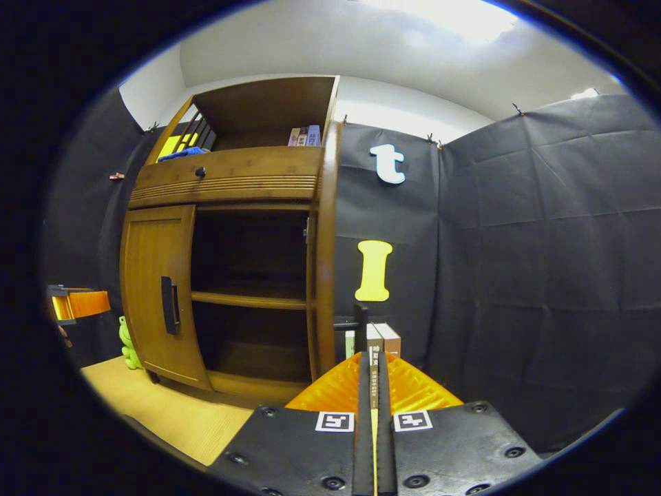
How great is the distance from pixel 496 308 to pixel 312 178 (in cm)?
88.1

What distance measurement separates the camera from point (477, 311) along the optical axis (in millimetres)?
785

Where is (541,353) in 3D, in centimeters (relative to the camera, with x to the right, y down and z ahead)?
(72.7, 43.5, 42.5)

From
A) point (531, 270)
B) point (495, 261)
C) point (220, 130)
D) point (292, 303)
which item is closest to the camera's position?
point (292, 303)

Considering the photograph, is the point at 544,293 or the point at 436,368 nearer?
the point at 544,293

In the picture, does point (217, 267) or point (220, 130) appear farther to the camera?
point (220, 130)

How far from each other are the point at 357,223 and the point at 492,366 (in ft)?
3.304

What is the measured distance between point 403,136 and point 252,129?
3.006 feet

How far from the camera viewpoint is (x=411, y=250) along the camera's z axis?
3.644 ft

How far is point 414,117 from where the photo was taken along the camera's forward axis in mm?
1564

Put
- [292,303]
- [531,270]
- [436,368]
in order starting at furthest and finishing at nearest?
[436,368]
[531,270]
[292,303]

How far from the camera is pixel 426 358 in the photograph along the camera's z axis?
1.049 metres

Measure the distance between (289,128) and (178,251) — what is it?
0.790 meters

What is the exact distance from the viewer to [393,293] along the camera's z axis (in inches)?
42.94

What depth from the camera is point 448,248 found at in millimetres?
1038

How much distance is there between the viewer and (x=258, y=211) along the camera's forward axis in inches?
18.77

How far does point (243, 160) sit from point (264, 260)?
1.358 feet

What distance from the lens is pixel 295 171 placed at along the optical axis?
453 millimetres

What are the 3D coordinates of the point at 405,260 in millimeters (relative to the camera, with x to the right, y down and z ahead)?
(388, 75, 1104)

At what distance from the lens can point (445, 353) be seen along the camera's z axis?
914mm

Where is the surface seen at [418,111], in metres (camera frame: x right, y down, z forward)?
(0.757, -1.482, 1.593)

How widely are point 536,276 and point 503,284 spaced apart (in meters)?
0.158
